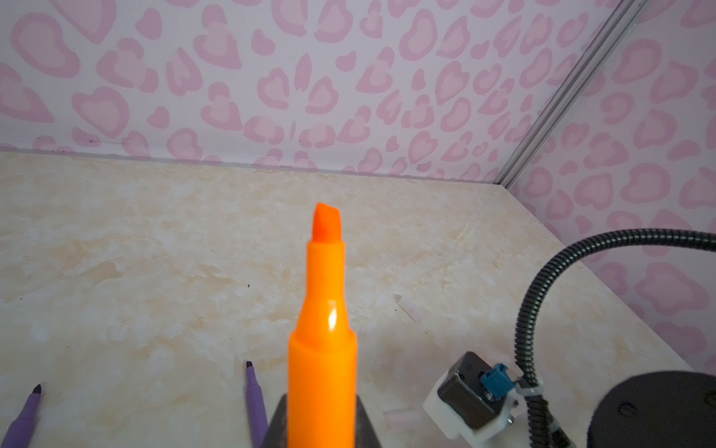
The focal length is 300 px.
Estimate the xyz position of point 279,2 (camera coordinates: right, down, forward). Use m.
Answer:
(-0.118, -0.304, 0.446)

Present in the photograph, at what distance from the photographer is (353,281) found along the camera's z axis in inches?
16.82

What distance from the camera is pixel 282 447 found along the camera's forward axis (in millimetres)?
60

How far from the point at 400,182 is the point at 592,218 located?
0.425m

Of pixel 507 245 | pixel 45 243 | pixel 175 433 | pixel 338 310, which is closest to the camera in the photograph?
pixel 338 310

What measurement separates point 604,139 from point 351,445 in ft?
2.808

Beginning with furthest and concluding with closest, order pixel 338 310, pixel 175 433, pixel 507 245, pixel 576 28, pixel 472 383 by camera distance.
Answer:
pixel 576 28 → pixel 507 245 → pixel 175 433 → pixel 472 383 → pixel 338 310

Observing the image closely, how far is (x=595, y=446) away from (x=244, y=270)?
0.345 metres

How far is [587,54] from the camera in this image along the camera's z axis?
28.33 inches

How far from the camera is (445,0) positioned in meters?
0.544

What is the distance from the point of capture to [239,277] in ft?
1.195

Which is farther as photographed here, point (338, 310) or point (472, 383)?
point (472, 383)

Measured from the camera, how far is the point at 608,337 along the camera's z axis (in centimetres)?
53.6

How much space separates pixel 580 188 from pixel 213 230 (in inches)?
30.87

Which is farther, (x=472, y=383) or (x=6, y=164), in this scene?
(x=6, y=164)

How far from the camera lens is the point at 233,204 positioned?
1.495ft

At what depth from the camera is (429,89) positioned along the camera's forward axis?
2.089ft

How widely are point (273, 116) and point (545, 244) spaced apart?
610mm

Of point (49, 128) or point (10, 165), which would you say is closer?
point (10, 165)

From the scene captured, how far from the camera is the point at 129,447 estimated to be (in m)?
0.212

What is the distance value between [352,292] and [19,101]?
54.1 centimetres

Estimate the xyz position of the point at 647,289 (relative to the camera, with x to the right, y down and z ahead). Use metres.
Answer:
(0.547, 0.120, 0.655)

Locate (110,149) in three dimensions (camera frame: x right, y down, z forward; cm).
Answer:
(-41.6, -11.7, 46.0)
